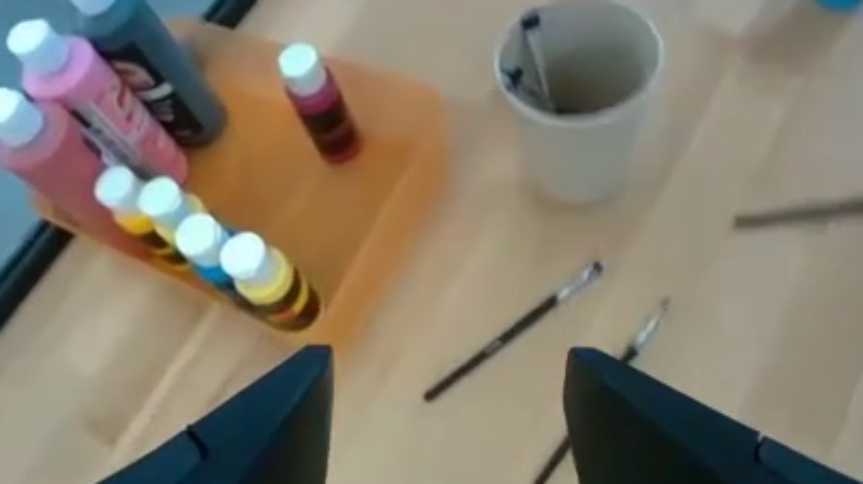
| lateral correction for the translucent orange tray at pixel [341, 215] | left |
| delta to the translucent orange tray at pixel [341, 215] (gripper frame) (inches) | left by 1.6 / down by 3.5 / forward by 15.2 |
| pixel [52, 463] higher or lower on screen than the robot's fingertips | lower |
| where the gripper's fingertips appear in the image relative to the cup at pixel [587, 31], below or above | below |
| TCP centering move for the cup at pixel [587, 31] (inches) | right by 4.1 / up by 1.6 |
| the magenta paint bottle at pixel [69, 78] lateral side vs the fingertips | left |
